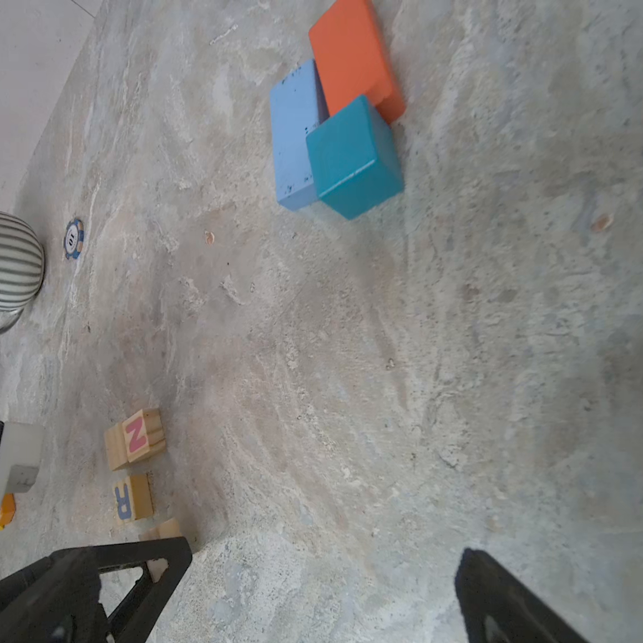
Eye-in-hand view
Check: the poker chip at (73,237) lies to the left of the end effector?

Yep.

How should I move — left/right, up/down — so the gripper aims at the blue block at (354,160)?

0.035 metres to the right, 0.086 metres up.

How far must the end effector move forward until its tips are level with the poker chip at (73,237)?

0.336 metres.

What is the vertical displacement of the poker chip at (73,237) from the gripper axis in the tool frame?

0.019 metres up.

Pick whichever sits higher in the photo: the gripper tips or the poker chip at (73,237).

The poker chip at (73,237).

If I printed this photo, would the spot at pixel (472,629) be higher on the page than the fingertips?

Nope.

